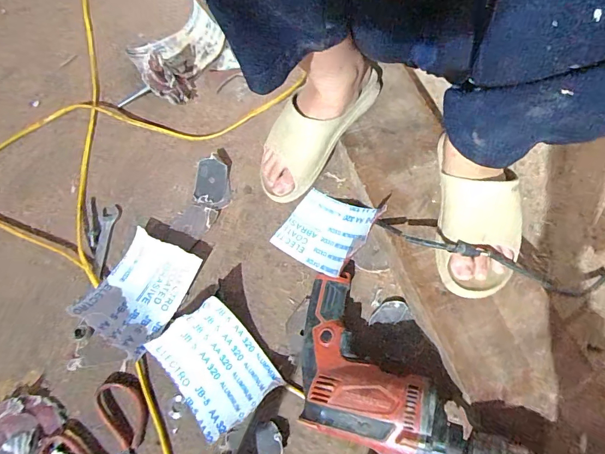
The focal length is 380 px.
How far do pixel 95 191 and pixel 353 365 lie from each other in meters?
0.44

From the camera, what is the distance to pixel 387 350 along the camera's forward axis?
0.49 meters

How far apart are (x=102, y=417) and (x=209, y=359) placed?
13.7cm

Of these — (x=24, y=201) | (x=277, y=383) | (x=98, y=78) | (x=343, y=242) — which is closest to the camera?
(x=277, y=383)

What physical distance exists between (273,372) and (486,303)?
0.876 feet

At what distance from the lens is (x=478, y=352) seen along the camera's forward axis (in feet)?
1.42

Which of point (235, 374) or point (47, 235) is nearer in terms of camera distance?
point (235, 374)

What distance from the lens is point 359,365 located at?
43.3 centimetres

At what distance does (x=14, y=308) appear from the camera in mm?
513

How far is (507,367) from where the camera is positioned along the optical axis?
427mm

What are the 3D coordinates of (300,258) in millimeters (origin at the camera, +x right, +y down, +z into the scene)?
(-3, 43, 525)

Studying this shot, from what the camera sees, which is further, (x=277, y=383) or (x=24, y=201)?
(x=24, y=201)

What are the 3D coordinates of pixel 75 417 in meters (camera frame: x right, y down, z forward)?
(-0.276, 0.231, 0.466)

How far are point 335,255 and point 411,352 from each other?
0.512 ft

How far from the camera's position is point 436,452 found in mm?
371

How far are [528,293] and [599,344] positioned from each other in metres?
0.13

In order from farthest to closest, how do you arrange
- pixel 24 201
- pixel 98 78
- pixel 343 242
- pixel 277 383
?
pixel 98 78, pixel 24 201, pixel 343 242, pixel 277 383

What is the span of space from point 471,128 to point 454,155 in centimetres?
19.0

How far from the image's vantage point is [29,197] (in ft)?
1.88

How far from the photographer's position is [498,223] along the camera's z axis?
1.434ft

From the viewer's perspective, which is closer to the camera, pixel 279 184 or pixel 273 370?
pixel 273 370

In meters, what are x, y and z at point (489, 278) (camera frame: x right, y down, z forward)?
(0.216, 0.060, 0.445)

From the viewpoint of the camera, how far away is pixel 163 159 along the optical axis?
1.943ft
